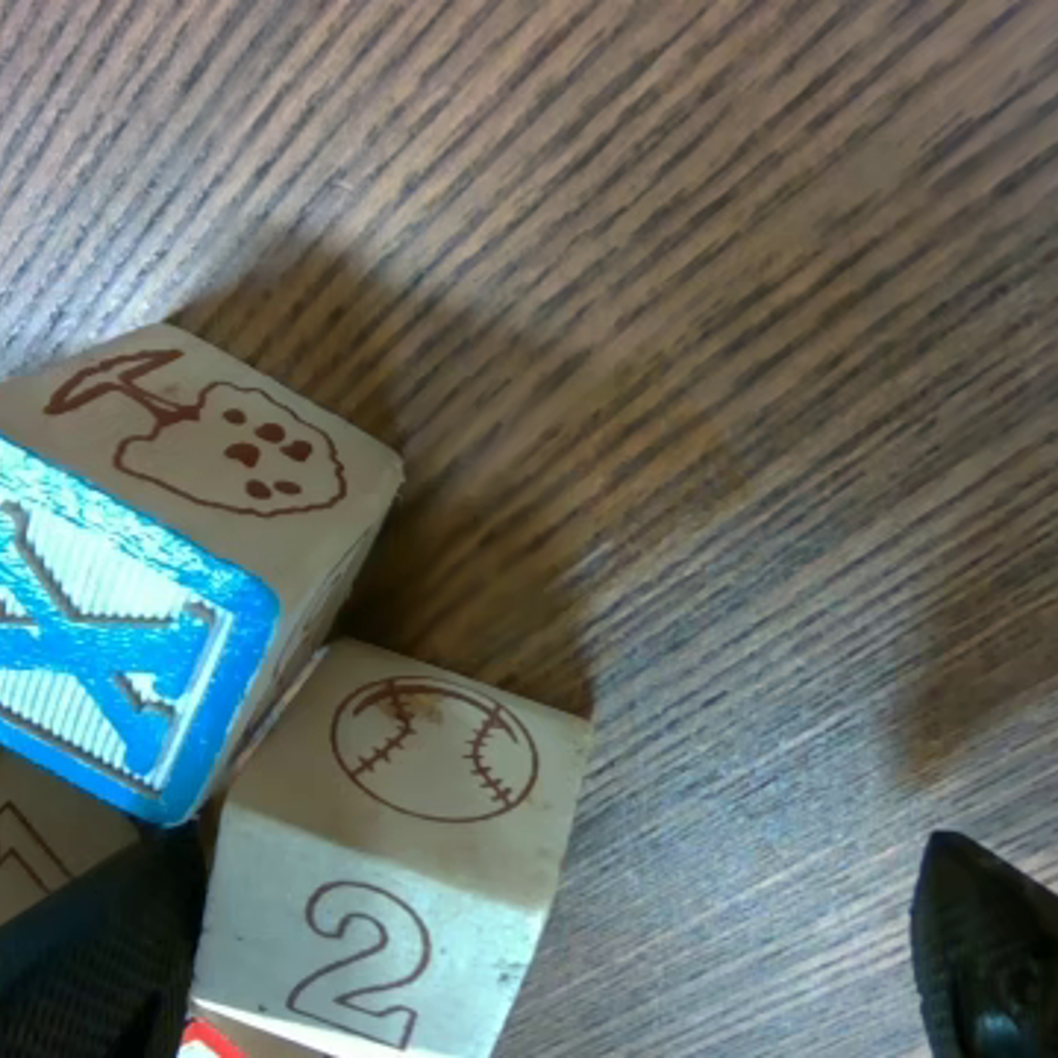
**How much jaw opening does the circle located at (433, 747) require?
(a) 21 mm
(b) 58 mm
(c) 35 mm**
(a)

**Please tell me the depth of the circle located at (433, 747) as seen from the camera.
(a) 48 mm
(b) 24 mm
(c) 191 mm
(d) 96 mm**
(d)

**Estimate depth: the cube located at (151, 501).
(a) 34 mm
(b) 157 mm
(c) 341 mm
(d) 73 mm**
(d)

